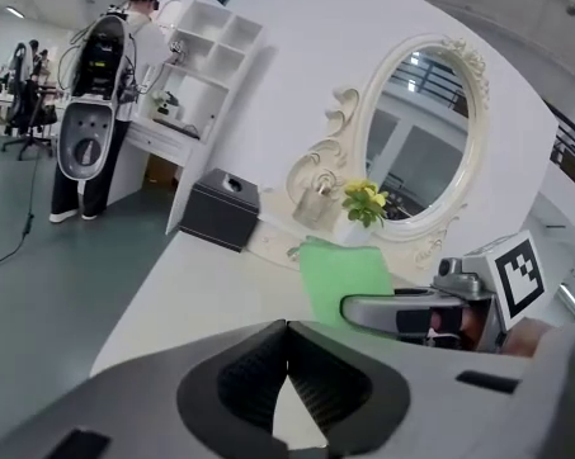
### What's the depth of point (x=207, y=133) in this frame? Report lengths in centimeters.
142.7 centimeters or so.

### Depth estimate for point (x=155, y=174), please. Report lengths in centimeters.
The depth is 190.0 centimeters.

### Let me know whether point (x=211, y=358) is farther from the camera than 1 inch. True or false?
True

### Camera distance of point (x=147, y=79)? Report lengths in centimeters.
Depth: 117.7 centimeters.

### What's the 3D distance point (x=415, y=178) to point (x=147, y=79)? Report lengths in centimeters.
Close to 366.9 centimeters.

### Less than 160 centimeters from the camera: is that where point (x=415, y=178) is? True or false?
False

